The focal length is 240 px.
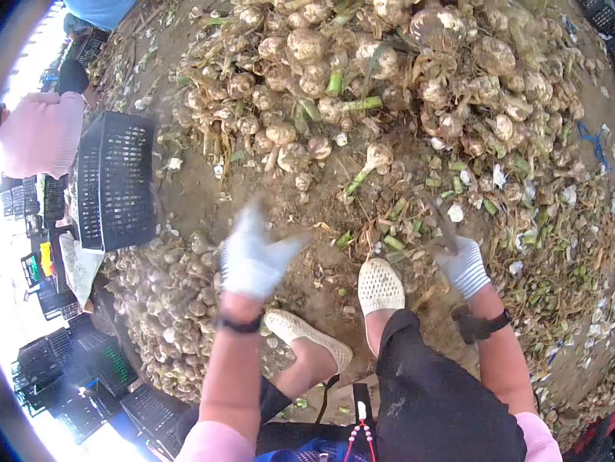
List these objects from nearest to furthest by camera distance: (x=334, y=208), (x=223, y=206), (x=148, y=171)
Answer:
(x=334, y=208), (x=223, y=206), (x=148, y=171)

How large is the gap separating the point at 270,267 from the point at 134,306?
63.4cm

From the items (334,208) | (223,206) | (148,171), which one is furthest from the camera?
(148,171)

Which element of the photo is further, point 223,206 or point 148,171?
point 148,171

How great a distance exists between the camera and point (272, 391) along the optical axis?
400mm

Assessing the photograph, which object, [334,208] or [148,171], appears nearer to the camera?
[334,208]

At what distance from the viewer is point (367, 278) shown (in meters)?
0.445

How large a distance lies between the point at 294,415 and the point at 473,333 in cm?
72.5

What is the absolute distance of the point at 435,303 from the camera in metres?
0.434

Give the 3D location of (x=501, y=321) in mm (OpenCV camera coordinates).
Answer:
(288, 140, 246)

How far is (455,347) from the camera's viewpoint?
0.440 metres

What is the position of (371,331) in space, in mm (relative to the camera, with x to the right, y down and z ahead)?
(126, 203, 433)

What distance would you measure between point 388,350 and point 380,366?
3.1 cm

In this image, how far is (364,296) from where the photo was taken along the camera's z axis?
1.469ft

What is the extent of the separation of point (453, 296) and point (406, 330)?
0.754 ft

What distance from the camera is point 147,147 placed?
0.646m

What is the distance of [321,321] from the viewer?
543 mm

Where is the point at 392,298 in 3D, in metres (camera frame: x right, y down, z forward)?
(0.168, 0.136, 0.436)

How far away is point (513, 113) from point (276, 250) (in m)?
0.423

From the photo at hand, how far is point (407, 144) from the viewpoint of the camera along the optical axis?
16.47 inches

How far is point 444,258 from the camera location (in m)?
0.318

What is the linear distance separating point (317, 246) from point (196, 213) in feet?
1.231

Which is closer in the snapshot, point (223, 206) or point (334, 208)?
point (334, 208)
